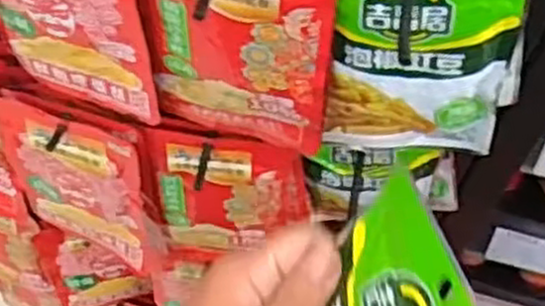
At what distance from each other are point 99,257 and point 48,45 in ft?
0.964

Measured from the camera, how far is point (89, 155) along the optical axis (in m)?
0.529

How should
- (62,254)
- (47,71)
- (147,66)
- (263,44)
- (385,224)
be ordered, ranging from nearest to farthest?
(385,224)
(263,44)
(147,66)
(47,71)
(62,254)

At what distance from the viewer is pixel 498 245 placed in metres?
0.723

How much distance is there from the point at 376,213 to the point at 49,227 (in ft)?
1.327

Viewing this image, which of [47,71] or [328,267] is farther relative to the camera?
[47,71]

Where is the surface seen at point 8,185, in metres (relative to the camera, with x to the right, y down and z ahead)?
(-0.210, 0.026, 0.614)

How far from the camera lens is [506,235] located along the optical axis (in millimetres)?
716

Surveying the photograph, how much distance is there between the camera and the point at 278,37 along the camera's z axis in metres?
0.393

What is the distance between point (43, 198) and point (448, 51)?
356mm

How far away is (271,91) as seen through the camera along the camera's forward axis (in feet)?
1.423

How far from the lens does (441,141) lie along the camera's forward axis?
0.473 metres

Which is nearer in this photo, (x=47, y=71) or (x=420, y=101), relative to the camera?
(x=420, y=101)

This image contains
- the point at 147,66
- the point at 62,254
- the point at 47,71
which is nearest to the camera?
the point at 147,66

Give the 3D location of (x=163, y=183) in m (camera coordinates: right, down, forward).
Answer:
(-0.078, 0.022, 0.555)

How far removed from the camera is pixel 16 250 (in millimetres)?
710

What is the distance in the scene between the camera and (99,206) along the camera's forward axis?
57.2cm

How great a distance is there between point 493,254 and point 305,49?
406 mm

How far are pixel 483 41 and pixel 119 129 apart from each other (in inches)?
9.55

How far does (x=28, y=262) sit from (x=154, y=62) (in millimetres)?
355

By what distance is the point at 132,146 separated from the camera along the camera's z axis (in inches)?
19.97

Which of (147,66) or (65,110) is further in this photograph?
(65,110)

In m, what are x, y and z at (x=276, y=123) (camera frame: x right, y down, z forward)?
(0.003, -0.018, 0.468)
